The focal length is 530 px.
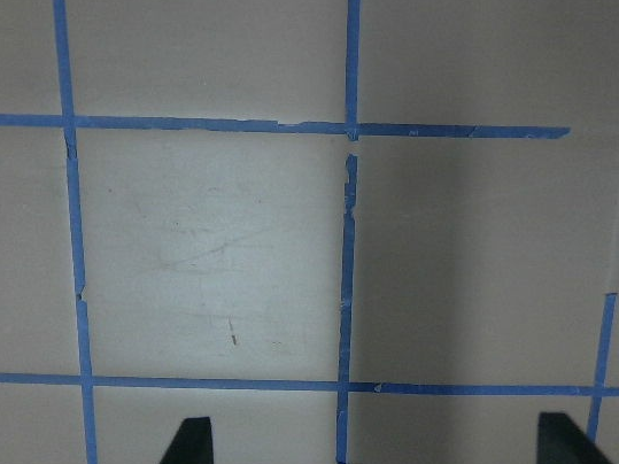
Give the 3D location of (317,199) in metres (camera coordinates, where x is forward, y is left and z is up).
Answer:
(0.467, -0.007, 0.029)

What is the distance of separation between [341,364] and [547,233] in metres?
0.222

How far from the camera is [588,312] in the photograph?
48.1cm

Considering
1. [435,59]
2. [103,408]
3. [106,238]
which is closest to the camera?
[435,59]

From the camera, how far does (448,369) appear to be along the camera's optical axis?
49.7 cm

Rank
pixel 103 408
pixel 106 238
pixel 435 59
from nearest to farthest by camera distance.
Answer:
1. pixel 435 59
2. pixel 106 238
3. pixel 103 408

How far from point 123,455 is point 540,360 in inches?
16.22

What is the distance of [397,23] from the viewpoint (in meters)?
0.435

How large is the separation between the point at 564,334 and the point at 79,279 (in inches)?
17.63

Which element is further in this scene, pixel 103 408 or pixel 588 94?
pixel 103 408

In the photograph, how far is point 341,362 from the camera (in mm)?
499

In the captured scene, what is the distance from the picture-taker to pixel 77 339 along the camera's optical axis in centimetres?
50.3

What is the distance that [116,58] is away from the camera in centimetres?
44.8

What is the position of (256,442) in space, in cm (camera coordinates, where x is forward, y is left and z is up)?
(51.9, 5.1, -20.5)

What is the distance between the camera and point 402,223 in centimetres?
46.9

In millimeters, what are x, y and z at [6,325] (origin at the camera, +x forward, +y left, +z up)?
(502, 280, -87)

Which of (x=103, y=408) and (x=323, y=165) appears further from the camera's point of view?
(x=103, y=408)

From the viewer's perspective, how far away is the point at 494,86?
442mm

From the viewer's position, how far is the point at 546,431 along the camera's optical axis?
0.136 metres

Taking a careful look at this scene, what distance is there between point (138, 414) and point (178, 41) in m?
0.344

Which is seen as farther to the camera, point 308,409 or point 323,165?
point 308,409

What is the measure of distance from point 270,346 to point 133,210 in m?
0.174

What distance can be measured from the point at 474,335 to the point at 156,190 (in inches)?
12.47
